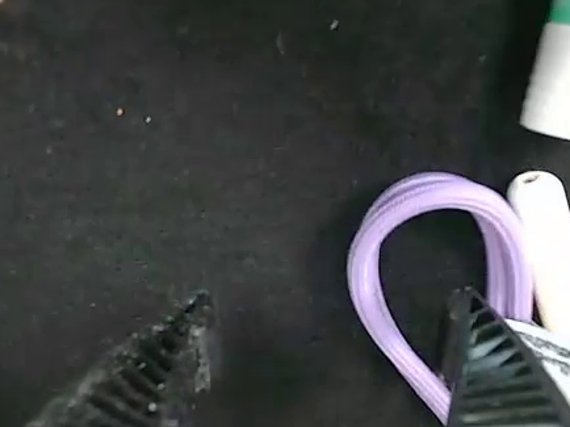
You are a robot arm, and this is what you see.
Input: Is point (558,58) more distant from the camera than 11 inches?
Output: No.
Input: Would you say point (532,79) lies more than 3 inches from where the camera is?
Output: Yes.
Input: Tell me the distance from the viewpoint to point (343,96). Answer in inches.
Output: Approximately 5.3 inches.
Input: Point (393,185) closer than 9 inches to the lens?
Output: Yes.
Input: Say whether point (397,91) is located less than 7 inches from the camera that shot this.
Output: Yes.
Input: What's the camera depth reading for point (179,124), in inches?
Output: Approximately 5.4 inches.
